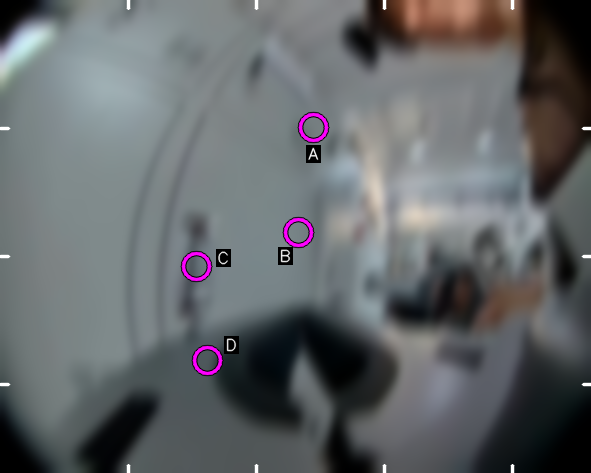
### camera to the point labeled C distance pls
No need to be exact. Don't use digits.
fifteen centimetres

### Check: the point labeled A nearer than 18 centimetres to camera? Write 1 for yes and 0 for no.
0

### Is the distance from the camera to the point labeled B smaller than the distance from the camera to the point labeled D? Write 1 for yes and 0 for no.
0

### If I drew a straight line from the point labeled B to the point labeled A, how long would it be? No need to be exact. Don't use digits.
thirty-two centimetres

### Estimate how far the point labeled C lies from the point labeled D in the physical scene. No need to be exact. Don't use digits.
thirteen centimetres

